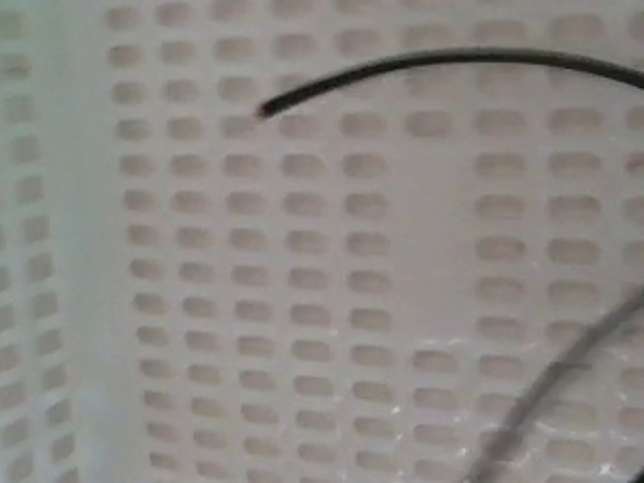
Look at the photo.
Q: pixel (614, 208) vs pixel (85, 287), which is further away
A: Pixel (85, 287)
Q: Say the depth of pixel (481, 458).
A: Around 0.21m
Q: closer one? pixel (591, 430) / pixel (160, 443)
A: Pixel (591, 430)
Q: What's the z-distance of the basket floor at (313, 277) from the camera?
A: Around 0.21m
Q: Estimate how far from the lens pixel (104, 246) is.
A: Around 0.23m
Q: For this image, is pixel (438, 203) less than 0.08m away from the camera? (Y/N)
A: N
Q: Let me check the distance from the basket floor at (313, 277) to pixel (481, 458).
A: Around 0.06m
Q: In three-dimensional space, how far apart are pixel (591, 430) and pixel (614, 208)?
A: Around 0.05m
